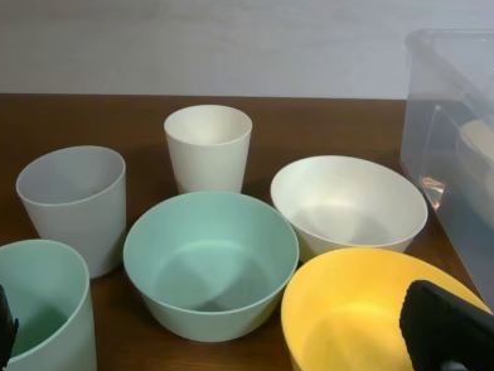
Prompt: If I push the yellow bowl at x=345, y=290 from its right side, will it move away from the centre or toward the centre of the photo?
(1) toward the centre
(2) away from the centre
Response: 1

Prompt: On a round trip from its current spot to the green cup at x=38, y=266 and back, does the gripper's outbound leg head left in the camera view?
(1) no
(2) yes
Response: 2

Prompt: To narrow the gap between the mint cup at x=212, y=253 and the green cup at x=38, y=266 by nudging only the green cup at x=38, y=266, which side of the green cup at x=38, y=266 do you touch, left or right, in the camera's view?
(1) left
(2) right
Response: 1

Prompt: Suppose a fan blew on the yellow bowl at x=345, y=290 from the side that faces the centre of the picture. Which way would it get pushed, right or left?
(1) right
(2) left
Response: 1

